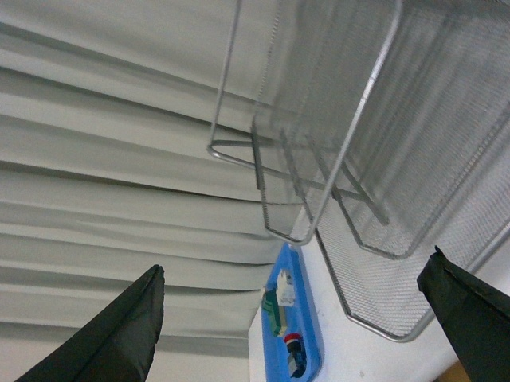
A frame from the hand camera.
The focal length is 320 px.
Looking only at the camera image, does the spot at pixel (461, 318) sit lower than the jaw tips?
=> yes
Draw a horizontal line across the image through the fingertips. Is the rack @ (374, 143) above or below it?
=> above
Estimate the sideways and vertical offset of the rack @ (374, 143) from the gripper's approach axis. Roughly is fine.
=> 18 centimetres to the right / 11 centimetres down
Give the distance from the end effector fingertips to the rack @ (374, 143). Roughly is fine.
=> 44 centimetres
